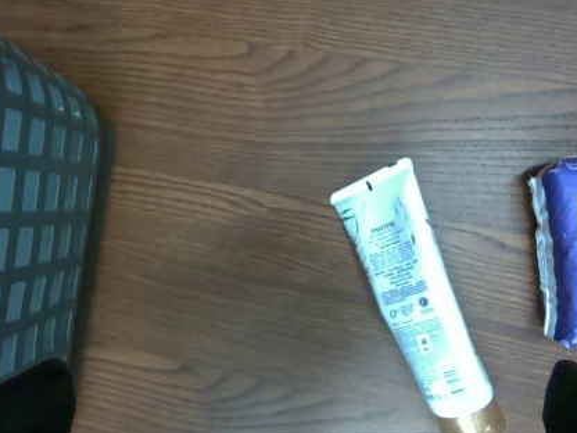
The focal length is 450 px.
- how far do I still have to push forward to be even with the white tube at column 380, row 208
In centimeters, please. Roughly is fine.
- Approx. 25 cm.
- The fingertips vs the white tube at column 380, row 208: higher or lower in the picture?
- Lower.
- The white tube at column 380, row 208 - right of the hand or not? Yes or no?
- Yes
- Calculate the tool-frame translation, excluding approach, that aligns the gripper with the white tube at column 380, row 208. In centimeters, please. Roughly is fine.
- Right by 6 cm, down by 7 cm.
